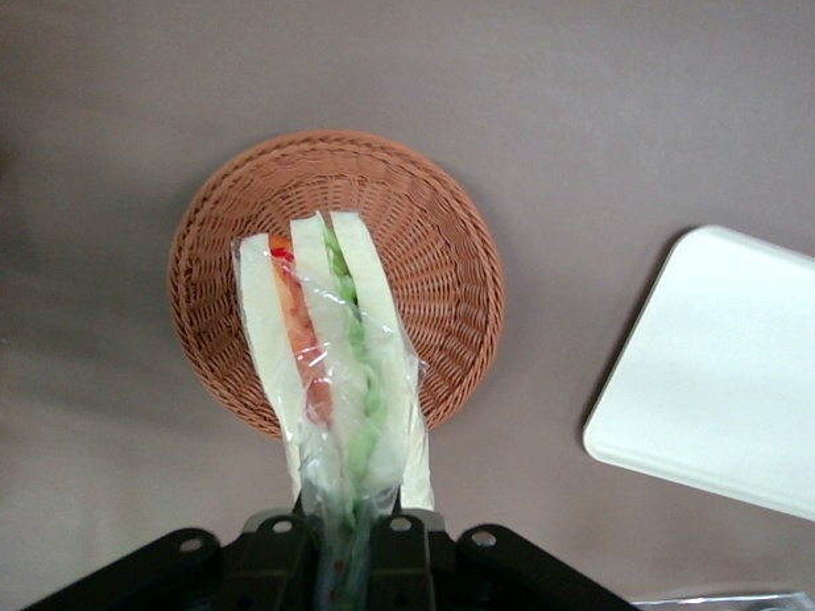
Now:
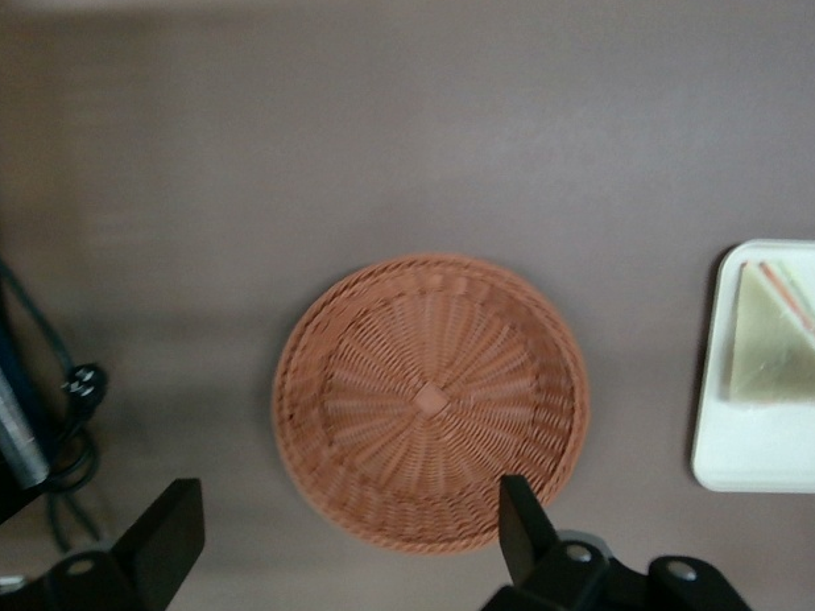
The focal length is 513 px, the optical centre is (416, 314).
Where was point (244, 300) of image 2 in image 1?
[170, 133]
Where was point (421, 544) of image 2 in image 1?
hidden
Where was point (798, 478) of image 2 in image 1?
[676, 468]
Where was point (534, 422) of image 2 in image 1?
[442, 348]
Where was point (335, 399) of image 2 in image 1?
hidden
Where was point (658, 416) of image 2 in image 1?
[567, 376]
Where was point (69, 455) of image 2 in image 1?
out of view
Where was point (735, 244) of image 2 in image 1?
[697, 225]
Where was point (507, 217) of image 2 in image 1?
[475, 125]
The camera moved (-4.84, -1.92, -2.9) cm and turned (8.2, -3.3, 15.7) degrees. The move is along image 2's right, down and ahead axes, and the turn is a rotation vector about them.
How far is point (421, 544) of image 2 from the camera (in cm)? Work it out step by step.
In image 1: hidden, so can't triangulate
Estimated depth ≈ 50.2 cm
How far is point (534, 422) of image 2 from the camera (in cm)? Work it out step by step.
In image 1: (442, 348)
Lens distortion: small
Corrected for the turn = (442, 348) rotated by (-8.2, 3.3, -15.7) degrees = (491, 410)
Parallax in x = 491 - 534 = -43 px
Pixels from centre = 491 - 416 = 75 px
Depth = (focal length × move right - pixels from centre × move ahead) / parallax = (513 × (-4.84) - 75 × (-2.9)) / (-43) = (-2482.92 - (-217.5)) / (-43) = -2265.42 / (-43) = 52.7 cm
